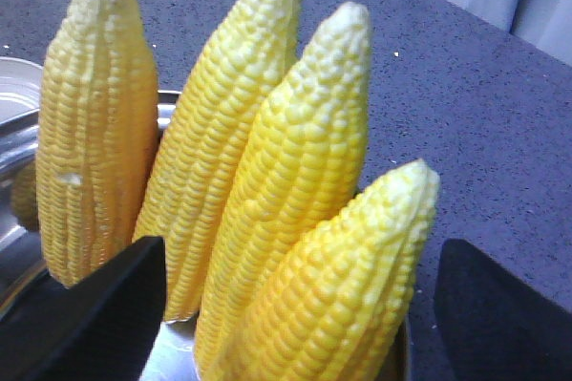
- left or right the gripped cob at column 98, row 90: left
- the gripped cob at column 98, row 90 z distance from camera (m): 0.173
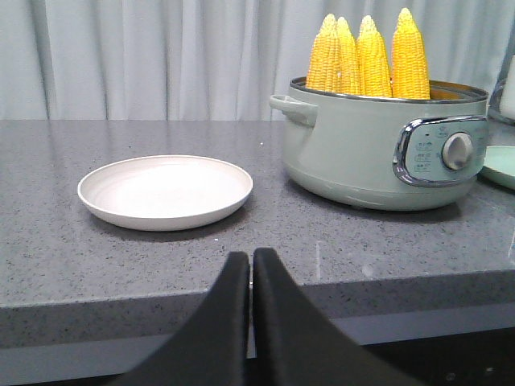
- left or right the white plate at column 156, row 192: left
- the white plate at column 156, row 192 z distance from camera (m): 0.488
